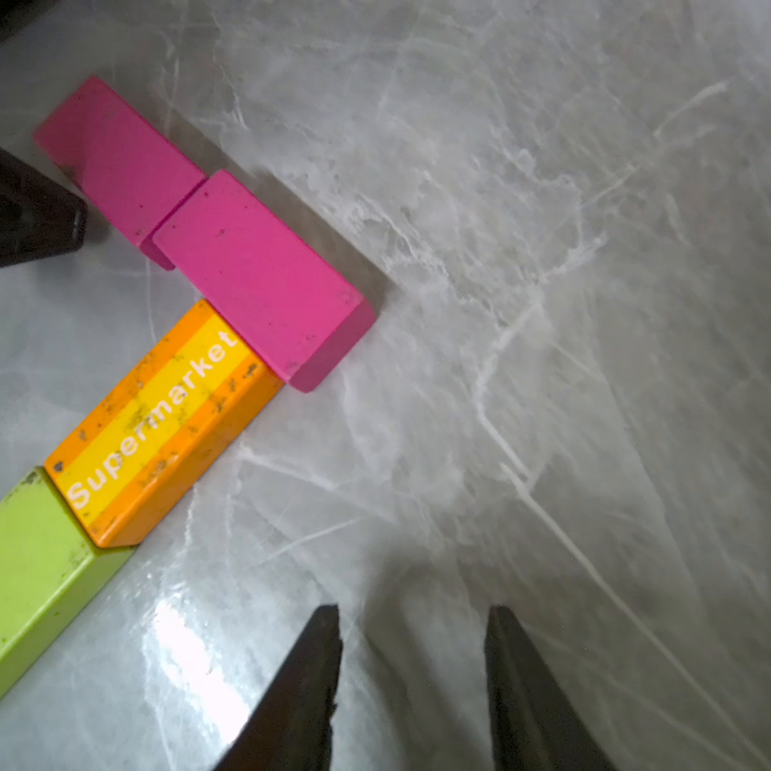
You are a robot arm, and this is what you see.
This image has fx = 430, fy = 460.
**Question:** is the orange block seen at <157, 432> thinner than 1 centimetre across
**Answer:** no

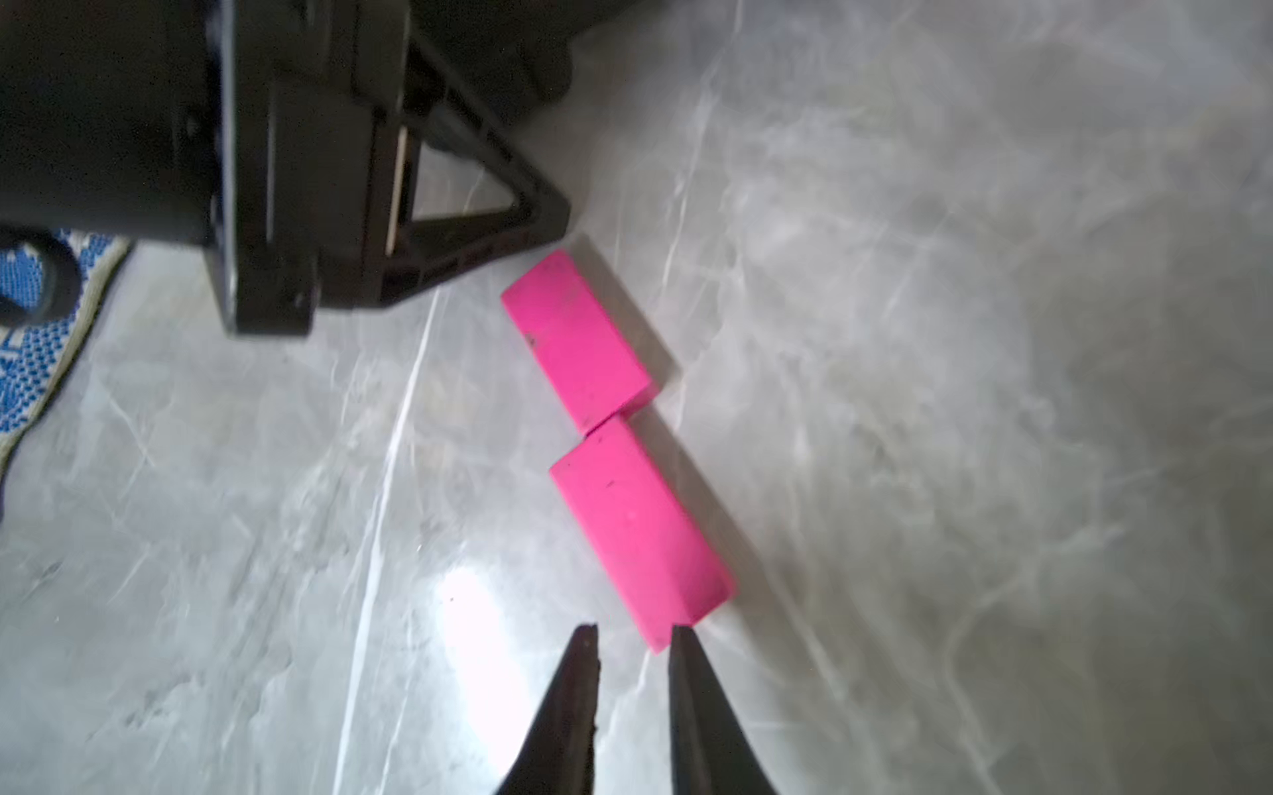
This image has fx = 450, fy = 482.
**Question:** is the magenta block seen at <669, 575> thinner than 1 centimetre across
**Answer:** no

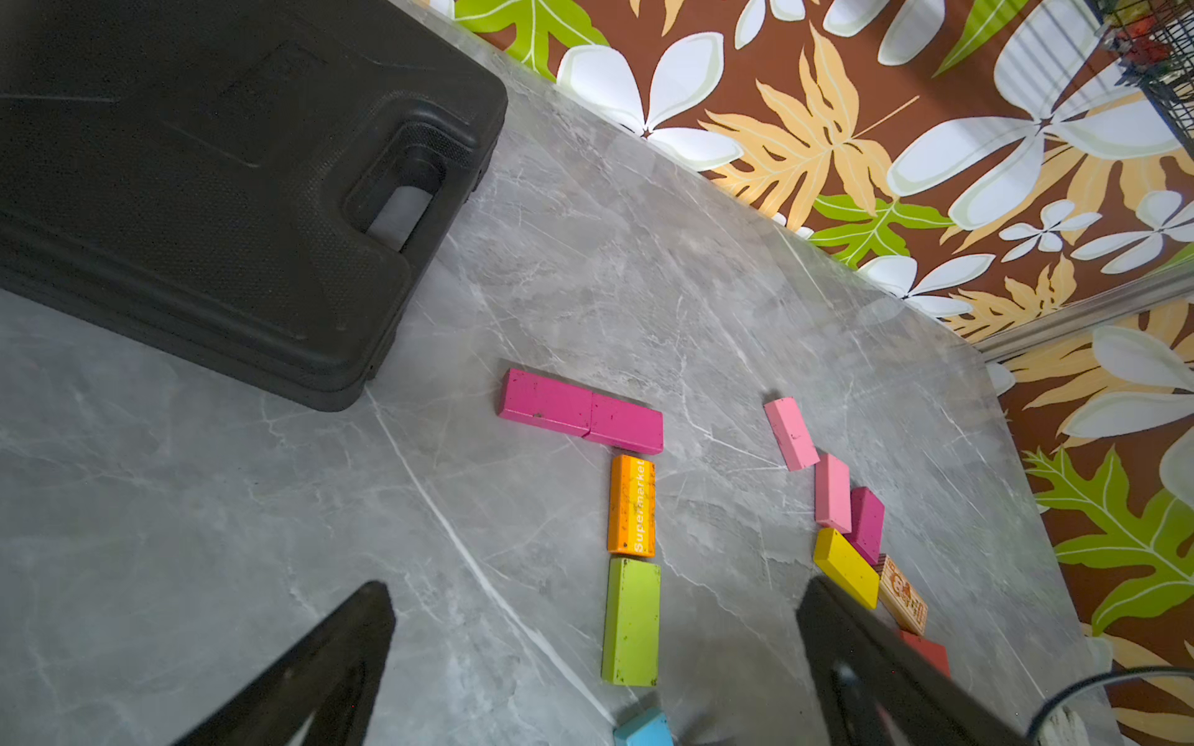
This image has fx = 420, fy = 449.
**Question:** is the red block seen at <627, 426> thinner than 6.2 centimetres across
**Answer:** yes

